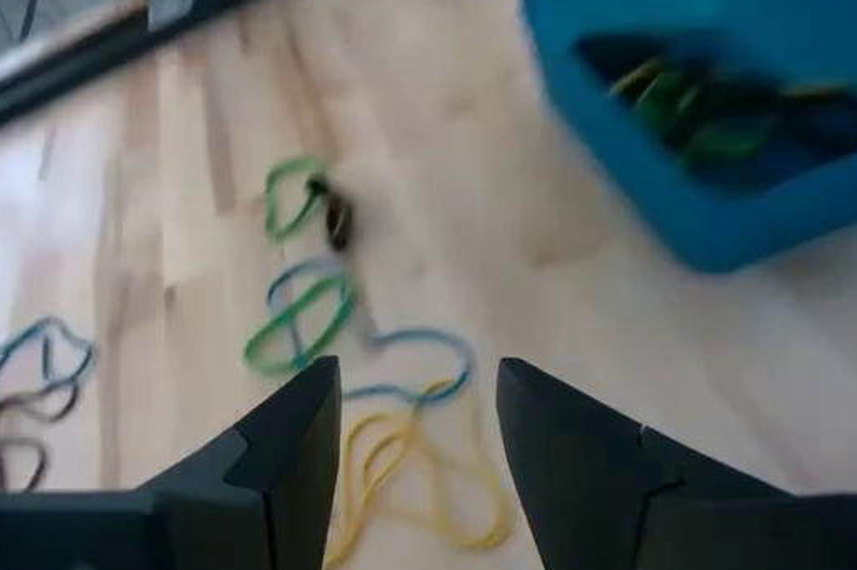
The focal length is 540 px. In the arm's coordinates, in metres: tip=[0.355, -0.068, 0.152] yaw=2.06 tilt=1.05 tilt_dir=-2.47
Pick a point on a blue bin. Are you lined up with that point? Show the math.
Blue bin: at (812, 29)
Where the gripper would land if lowered straight down: (508, 546)
Offset right in the image ~ 0.192 m
Offset up in the image ~ 0.214 m
Image right, in the arm's axes = (cos(yaw), sin(yaw)) = (cos(2.06), sin(2.06)) = (-0.470, 0.883)
Image up, in the arm's axes = (-sin(yaw), cos(yaw)) = (-0.883, -0.470)
Move = offset right * image right + offset up * image up = 0.192 * (-0.470, 0.883) + 0.214 * (-0.883, -0.470) = (-0.279, 0.069) m
New position = tip + move = (0.355, -0.068) + (-0.279, 0.069) = (0.076, 0.001) m
Distance to move = sqrt((-0.279)**2 + 0.069**2) = 0.287 m
Lined up (within 0.02 m)? 0.287 >= 0.02, so no
